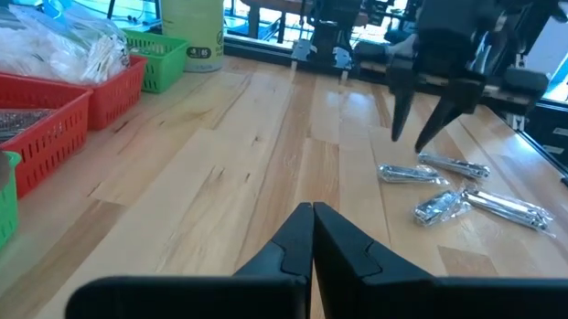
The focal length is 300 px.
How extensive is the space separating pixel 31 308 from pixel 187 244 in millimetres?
92

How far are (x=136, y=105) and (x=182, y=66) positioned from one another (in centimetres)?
13.2

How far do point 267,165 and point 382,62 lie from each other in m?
0.17

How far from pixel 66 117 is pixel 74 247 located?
11.8 centimetres

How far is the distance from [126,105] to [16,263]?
224mm

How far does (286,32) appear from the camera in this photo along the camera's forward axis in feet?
9.65

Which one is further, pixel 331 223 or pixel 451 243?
pixel 451 243

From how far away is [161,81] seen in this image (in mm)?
420

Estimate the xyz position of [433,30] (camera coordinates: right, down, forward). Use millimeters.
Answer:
(133, -115, 260)

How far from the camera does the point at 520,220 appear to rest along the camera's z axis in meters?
0.30

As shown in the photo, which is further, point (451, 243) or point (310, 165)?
point (310, 165)

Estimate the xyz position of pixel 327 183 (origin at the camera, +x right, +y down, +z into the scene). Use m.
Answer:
(0.046, 0.025, 0.312)

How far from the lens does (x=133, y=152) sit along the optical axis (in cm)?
30.9

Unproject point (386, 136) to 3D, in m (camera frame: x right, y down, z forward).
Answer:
(0.147, -0.033, 0.423)

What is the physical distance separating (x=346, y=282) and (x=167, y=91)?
440 mm

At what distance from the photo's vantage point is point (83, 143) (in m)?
0.30

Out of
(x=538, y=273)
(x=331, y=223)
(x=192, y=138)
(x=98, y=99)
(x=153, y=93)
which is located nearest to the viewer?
(x=331, y=223)

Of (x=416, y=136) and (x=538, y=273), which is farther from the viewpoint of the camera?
(x=416, y=136)

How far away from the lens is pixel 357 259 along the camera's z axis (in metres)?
0.06

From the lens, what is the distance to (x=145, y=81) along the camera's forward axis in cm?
41.6

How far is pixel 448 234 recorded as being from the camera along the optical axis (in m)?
0.27

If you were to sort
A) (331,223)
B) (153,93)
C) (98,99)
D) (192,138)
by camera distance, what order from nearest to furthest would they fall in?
(331,223) < (98,99) < (192,138) < (153,93)

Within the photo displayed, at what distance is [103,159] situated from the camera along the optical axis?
29.2cm
